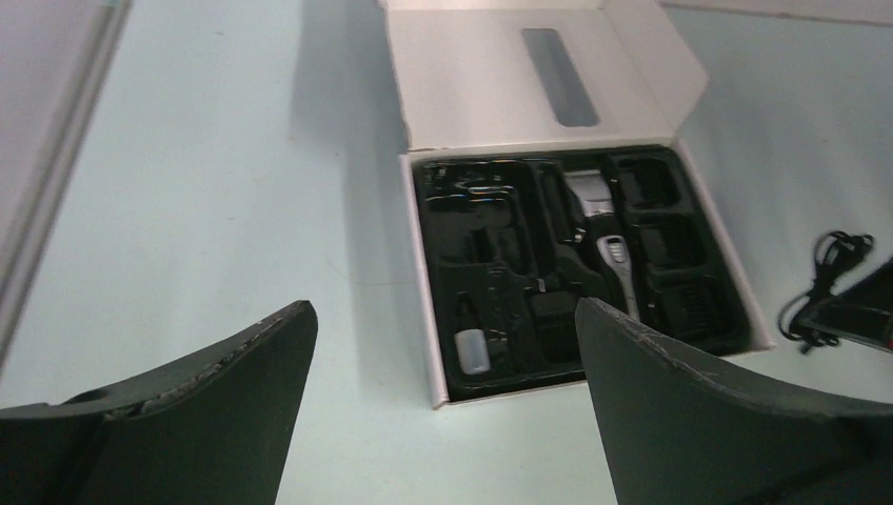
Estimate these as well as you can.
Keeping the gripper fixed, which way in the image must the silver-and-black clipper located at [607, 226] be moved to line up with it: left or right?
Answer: left
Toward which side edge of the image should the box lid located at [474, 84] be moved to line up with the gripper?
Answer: left
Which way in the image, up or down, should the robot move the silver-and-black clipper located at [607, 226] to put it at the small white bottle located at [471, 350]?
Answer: down
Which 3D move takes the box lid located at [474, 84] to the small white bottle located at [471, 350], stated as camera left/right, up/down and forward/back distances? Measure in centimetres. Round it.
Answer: left: 1 centimeter, down: 24 centimeters, back: 11 centimeters
